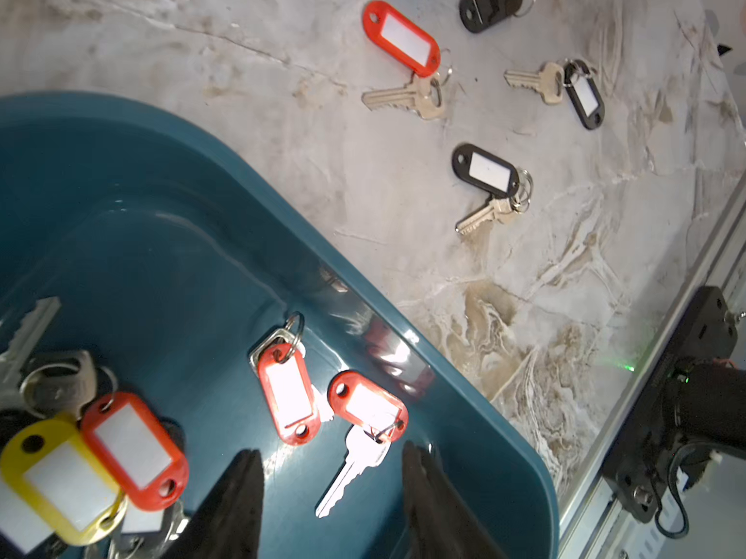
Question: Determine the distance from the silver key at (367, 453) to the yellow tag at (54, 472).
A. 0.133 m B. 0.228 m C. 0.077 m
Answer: A. 0.133 m

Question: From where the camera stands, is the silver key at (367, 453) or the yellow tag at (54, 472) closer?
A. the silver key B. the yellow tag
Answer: B. the yellow tag

